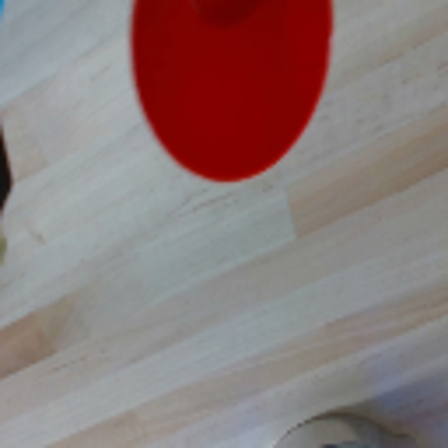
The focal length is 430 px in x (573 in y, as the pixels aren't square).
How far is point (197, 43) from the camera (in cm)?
22.0
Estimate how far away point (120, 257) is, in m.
0.304
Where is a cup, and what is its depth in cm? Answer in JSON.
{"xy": [232, 78], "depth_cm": 21.3}
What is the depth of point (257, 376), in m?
0.365
